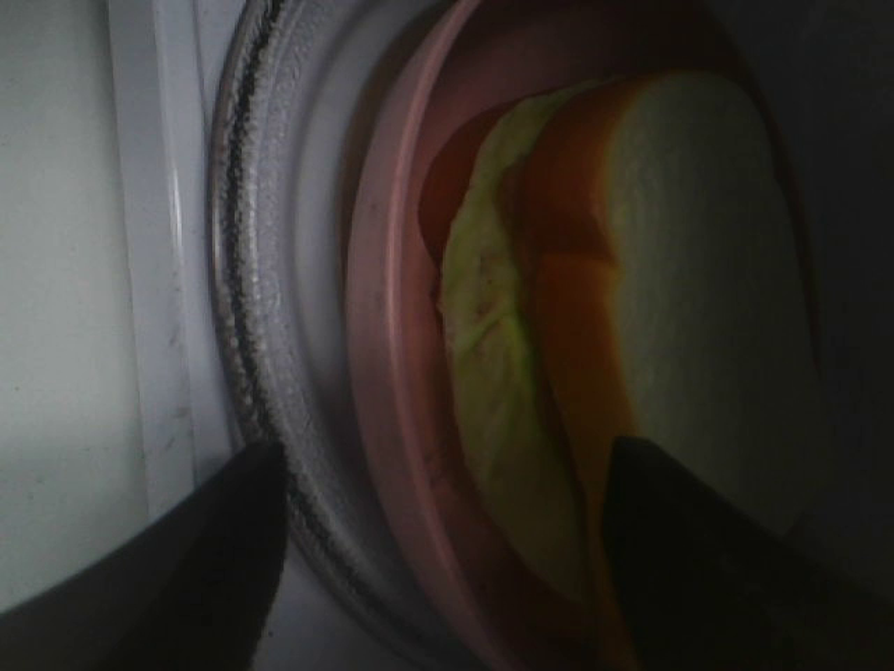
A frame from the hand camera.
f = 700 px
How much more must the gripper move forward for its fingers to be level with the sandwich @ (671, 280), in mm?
Roughly 53 mm.
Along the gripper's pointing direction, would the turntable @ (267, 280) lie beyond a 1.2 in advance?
yes
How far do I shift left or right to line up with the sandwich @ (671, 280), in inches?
It comes to 2.1 in right.
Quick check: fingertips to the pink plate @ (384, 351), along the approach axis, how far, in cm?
Close to 1.6 cm.
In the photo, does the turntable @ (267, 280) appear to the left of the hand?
yes
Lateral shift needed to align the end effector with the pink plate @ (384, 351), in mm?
11 mm left to line up with the pink plate @ (384, 351).
